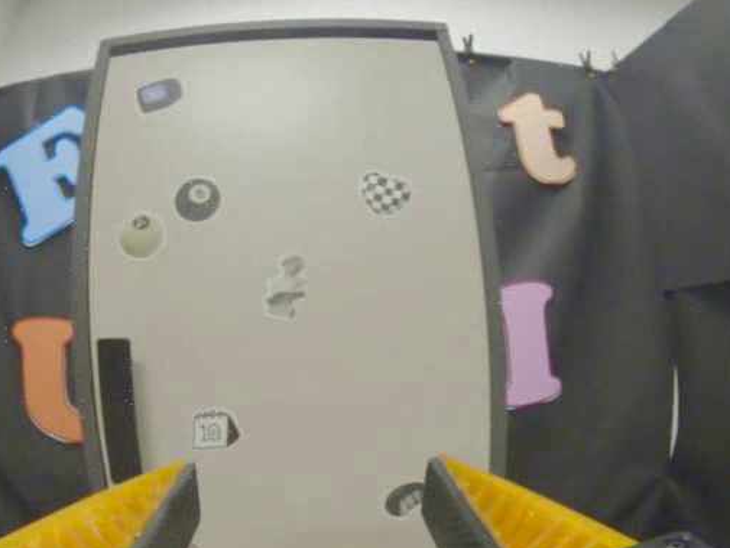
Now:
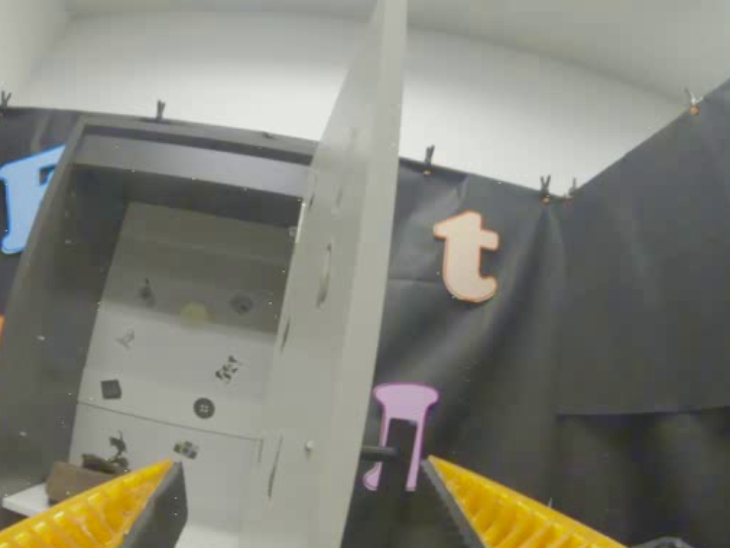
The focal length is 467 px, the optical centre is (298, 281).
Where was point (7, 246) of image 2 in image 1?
[30, 238]
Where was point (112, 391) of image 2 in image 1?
hidden
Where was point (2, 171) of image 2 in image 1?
out of view
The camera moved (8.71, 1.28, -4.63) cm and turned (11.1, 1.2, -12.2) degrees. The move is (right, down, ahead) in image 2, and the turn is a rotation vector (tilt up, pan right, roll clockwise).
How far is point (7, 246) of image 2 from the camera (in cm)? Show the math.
In image 1: (30, 238)
Lens distortion: too large to triangulate
Depth ≈ 101.8 cm
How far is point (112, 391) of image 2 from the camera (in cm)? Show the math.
In image 1: hidden, so can't triangulate
Depth ≈ 76.4 cm
